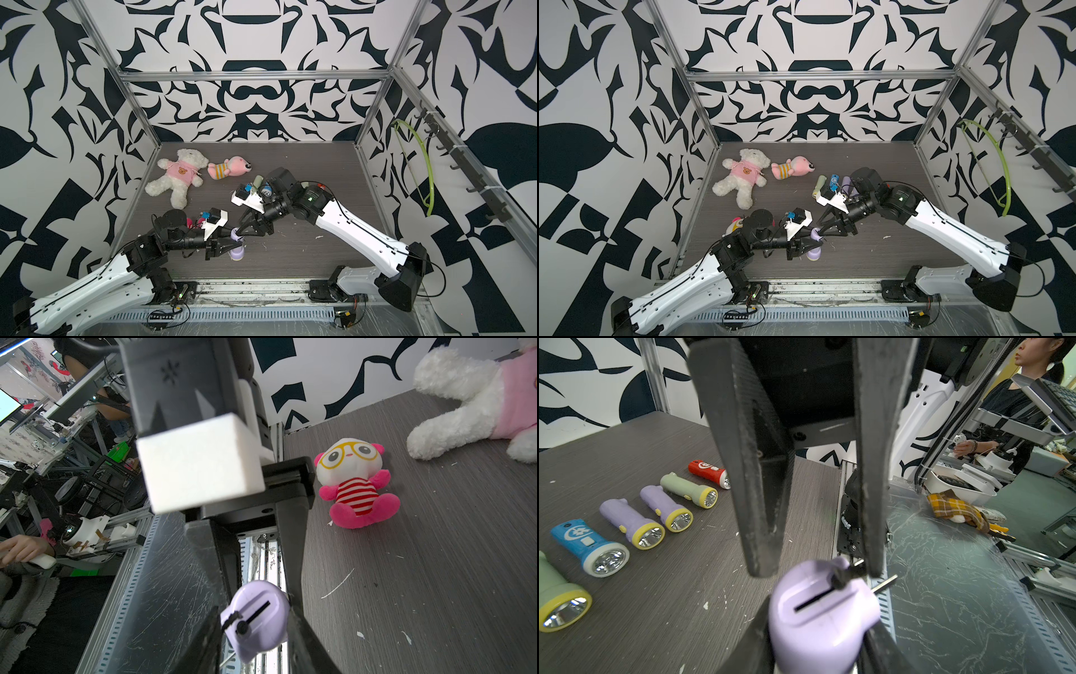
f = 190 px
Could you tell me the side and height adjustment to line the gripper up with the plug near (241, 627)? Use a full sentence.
Centering the claw on the plug near (241, 627) means moving it 0.010 metres to the left and 0.012 metres down.
